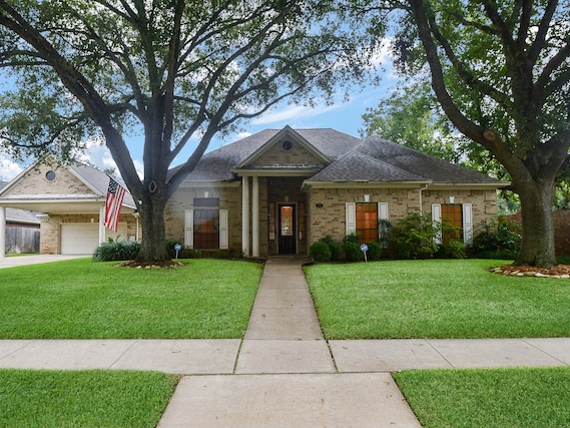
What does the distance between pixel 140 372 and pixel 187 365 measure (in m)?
0.51

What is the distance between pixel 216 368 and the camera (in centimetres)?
405

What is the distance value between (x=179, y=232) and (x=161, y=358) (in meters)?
11.9

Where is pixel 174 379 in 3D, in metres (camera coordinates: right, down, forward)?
(-1.07, 1.60, 3.70)

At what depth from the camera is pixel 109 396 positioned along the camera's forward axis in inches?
128

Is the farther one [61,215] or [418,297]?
[61,215]

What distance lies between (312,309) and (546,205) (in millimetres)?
7516

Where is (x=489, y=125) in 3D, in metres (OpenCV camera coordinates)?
(7.65, -3.30, 14.22)

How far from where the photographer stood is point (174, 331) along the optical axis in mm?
5373

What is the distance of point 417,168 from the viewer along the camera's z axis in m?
16.2

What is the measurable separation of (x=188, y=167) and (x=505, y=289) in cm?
979

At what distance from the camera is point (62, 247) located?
889 inches

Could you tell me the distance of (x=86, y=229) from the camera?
2252 cm

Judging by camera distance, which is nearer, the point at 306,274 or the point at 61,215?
the point at 306,274

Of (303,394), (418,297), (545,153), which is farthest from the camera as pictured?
(545,153)

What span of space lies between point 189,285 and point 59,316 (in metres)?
2.85

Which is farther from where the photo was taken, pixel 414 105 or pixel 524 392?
pixel 414 105

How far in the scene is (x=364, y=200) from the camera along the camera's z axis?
14129mm

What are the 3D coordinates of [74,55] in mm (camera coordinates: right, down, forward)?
(-6361, -4786, 11533)

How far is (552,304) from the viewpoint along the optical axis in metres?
6.52

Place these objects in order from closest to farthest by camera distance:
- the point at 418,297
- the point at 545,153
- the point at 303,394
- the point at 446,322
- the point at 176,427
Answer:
the point at 176,427 < the point at 303,394 < the point at 446,322 < the point at 418,297 < the point at 545,153

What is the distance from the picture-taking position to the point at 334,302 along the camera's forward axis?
694 cm

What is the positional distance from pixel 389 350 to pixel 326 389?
56.0 inches
